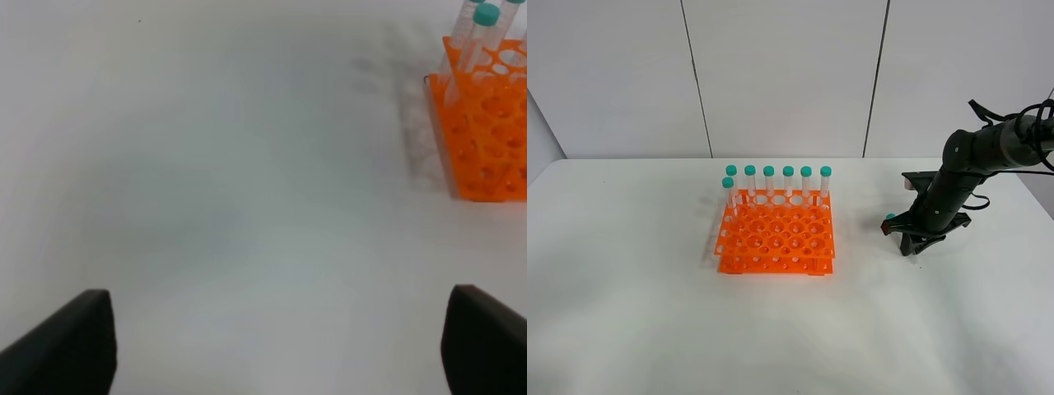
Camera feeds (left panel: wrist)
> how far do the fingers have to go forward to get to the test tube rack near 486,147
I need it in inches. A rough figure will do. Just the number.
13
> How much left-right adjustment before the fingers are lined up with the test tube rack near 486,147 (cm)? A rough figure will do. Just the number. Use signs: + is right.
20
